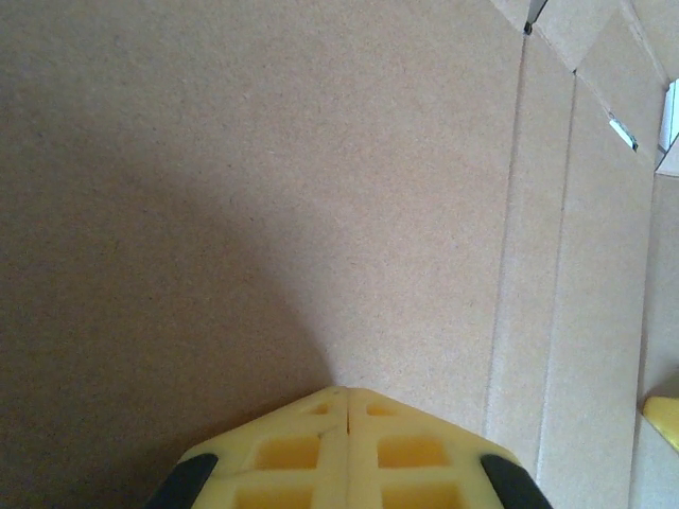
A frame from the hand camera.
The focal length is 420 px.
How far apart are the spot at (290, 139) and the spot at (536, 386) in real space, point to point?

~151 millimeters.

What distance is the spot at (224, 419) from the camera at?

~79 millimeters.

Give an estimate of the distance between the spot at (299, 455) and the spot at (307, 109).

~67 millimeters.

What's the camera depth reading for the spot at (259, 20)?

~80 millimeters.

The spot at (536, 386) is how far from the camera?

~175 millimeters.

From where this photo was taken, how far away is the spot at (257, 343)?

~82 millimeters.

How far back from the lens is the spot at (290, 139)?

~85 millimeters.

